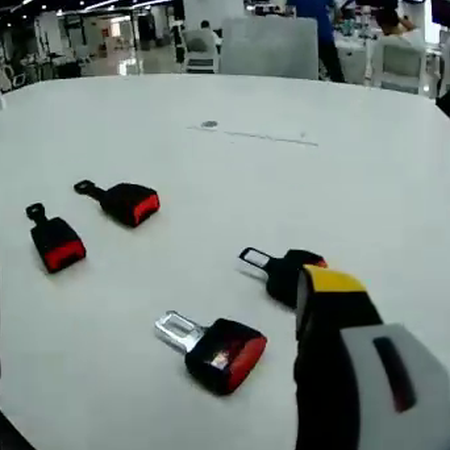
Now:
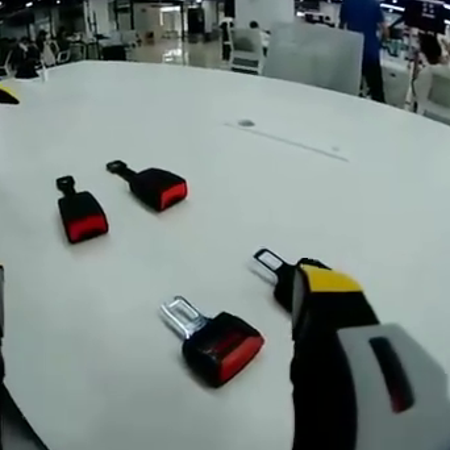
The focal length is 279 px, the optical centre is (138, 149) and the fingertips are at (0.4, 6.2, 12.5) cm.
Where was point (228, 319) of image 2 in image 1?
[225, 324]
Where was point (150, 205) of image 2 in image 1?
[124, 222]
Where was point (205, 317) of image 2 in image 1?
[202, 327]
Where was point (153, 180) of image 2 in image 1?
[123, 196]
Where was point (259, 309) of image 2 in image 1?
[254, 308]
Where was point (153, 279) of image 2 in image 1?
[140, 297]
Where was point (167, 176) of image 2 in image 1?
[137, 190]
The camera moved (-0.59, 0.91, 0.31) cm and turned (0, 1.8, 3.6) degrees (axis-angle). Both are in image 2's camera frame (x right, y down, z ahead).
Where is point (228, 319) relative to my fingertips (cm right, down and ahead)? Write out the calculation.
Match in image 1: (225, 324)
Lens distortion: too large to triangulate
Depth by eye ≈ 16.9 cm
Right of the camera ≈ 6.5 cm
Down from the camera ≈ 12.4 cm
Offset = (right, down, depth) − fingertips = (6.5, 12.4, 16.9) − (0.4, 6.2, 12.5) = (6.1, 6.2, 4.4) cm
Would the fingertips close on that exact spot? no
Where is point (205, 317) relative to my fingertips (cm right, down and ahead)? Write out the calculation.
Match in image 1: (202, 327)
Lens distortion: too large to triangulate
Depth by eye ≈ 19.2 cm
Right of the camera ≈ 5.4 cm
Down from the camera ≈ 13.6 cm
Offset = (right, down, depth) − fingertips = (5.4, 13.6, 19.2) − (0.4, 6.2, 12.5) = (5.0, 7.4, 6.7) cm
Would the fingertips close on that exact spot? no
